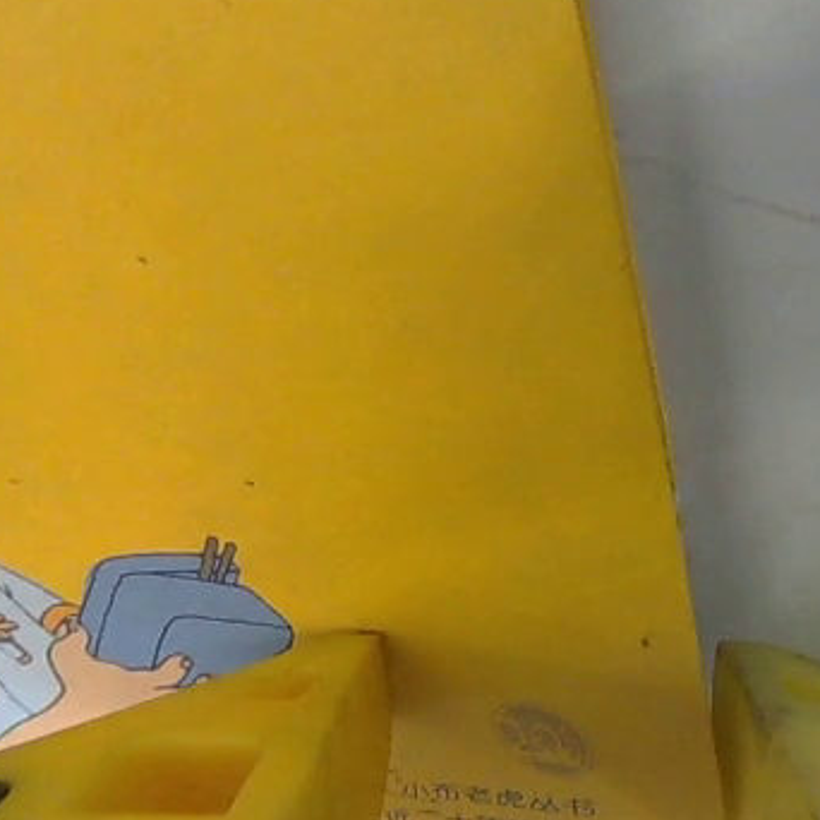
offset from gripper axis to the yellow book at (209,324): 2.7cm to the left, 4.1cm up.
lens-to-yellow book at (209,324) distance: 7.2cm.
